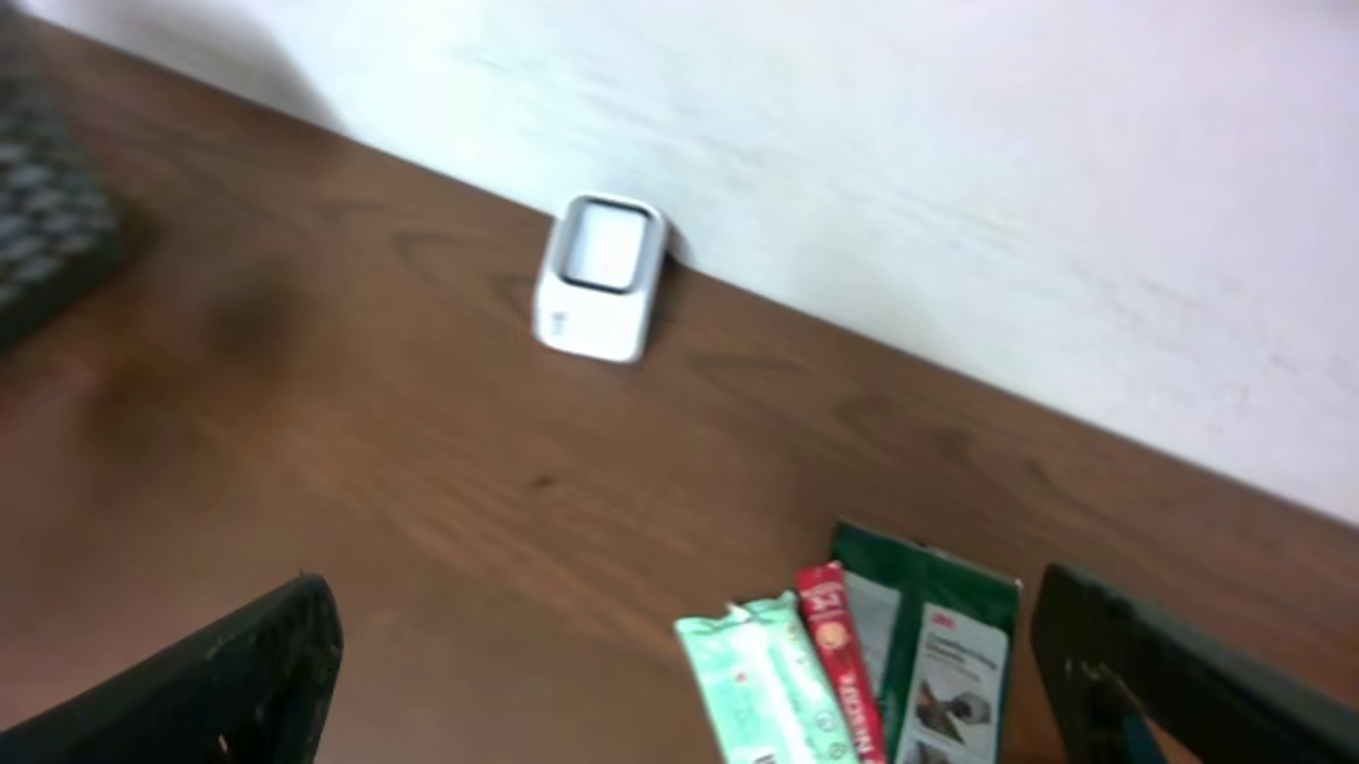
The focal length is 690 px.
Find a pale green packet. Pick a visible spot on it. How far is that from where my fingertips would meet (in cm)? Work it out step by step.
Where the fingertips would meet: at (671, 632), depth ≈ 9.5 cm
Pale green packet: at (771, 703), depth ≈ 43.3 cm
Ahead = object depth − fingertip depth = 43.3 − 9.5 = 33.8 cm
Right of the fingertips ≈ 6.2 cm
Down from the fingertips ≈ 17.0 cm
Total distance = √(ahead² + right² + down²) = √(33.8² + 6.2² + 17.0²) = 38.3 cm
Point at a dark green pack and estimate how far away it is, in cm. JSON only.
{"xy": [931, 605], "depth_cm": 49.4}
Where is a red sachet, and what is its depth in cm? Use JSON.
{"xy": [822, 601], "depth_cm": 48.3}
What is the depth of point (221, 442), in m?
0.522
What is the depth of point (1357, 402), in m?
0.511
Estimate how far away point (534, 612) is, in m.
0.475
